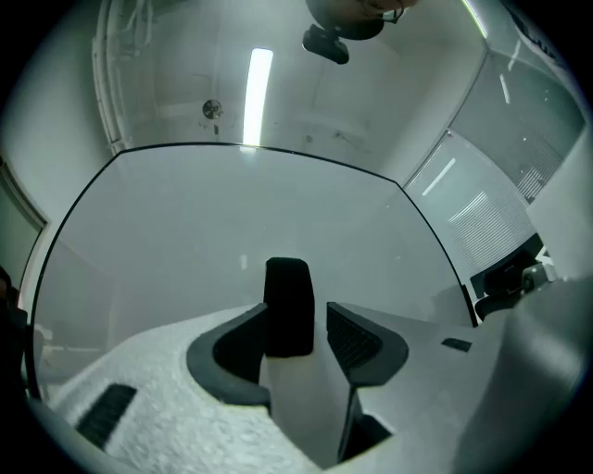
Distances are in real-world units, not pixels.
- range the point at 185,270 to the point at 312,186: 30.2 centimetres
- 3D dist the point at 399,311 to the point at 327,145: 253.8 centimetres
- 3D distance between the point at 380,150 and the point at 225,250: 269.7 centimetres
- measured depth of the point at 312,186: 32.6 centimetres
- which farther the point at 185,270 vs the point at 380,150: the point at 380,150
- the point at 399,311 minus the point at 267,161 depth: -14.0 centimetres
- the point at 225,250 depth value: 17.8 centimetres
